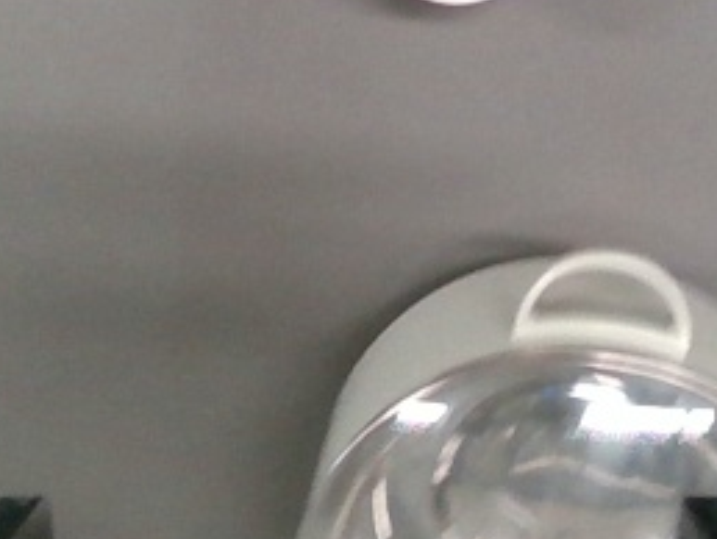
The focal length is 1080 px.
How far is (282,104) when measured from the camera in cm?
54.9

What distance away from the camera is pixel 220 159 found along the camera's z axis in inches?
22.16

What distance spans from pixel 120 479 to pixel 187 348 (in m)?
0.091

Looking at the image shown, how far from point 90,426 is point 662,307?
33.3 centimetres

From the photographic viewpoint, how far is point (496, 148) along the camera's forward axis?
21.32 inches

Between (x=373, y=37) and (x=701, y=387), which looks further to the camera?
(x=373, y=37)

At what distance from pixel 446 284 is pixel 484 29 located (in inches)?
5.33

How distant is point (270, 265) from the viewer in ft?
1.896

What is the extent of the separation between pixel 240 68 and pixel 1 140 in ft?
0.448

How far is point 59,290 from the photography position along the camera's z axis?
1.965 feet

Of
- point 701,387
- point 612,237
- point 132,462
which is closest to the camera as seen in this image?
point 701,387

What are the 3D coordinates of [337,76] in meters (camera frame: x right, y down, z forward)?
(-0.010, -0.098, 0.541)

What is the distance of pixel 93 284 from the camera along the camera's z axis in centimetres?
59.5

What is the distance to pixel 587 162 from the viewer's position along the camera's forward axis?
1.763ft

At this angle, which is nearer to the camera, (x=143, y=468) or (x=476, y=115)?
(x=476, y=115)

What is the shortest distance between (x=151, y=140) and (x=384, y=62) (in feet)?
0.426

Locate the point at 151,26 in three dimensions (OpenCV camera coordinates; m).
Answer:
(-0.105, -0.125, 0.545)

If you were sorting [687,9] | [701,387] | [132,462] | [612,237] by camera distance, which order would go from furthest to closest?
[132,462] > [612,237] > [687,9] > [701,387]

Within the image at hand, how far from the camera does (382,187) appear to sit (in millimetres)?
556

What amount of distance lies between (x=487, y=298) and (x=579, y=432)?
0.366 ft

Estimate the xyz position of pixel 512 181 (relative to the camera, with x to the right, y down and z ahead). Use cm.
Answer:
(7.9, -4.5, 54.6)

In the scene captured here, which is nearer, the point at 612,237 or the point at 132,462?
the point at 612,237

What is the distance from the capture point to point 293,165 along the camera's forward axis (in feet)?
1.833
